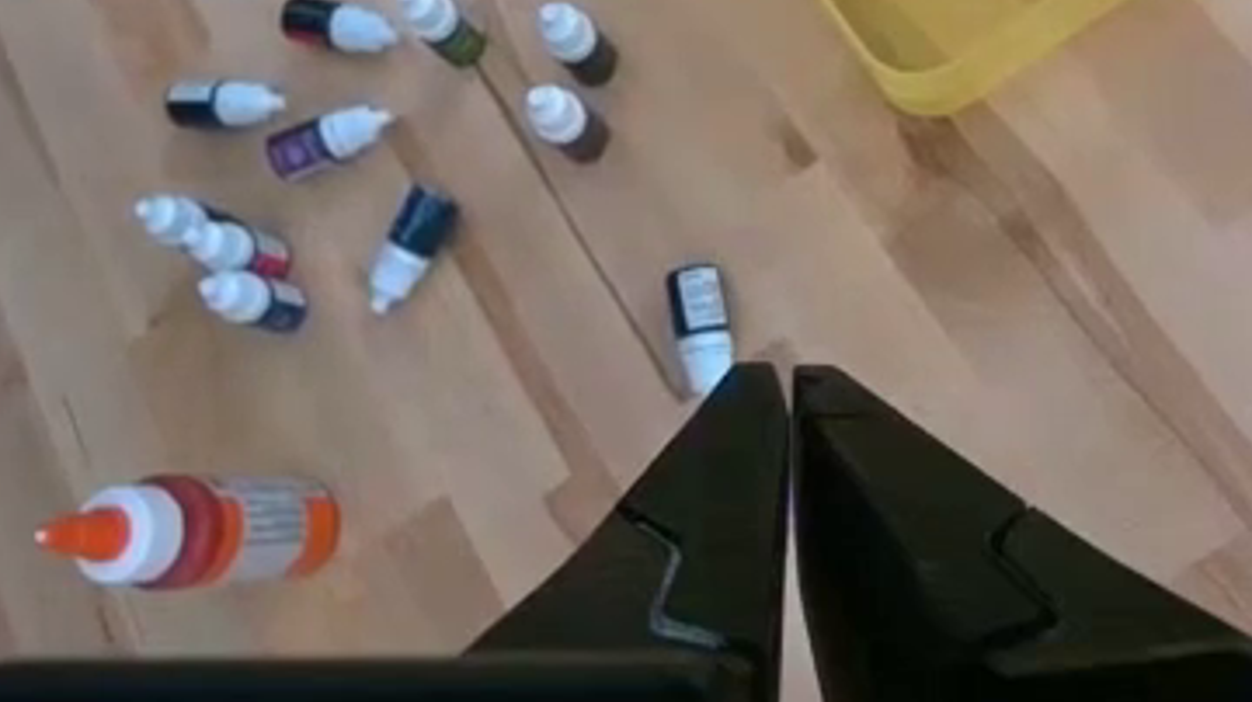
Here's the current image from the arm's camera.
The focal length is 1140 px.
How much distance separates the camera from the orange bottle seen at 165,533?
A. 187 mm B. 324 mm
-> B
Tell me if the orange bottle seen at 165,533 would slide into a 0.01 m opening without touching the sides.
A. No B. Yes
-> A
